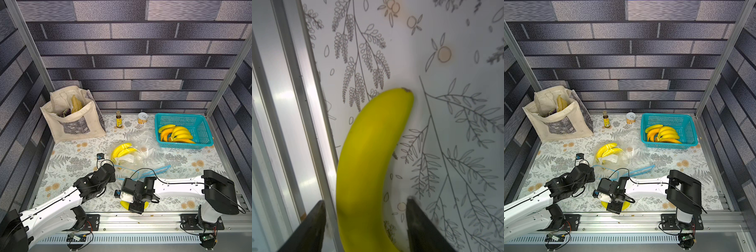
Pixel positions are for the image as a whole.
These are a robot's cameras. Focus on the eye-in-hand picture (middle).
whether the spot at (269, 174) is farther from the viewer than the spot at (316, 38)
yes
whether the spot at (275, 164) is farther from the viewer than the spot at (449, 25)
yes
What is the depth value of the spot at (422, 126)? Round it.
10 centimetres
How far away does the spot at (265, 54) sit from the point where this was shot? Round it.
10 centimetres
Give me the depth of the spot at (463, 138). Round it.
11 centimetres
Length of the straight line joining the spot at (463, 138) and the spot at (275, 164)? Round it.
15 centimetres
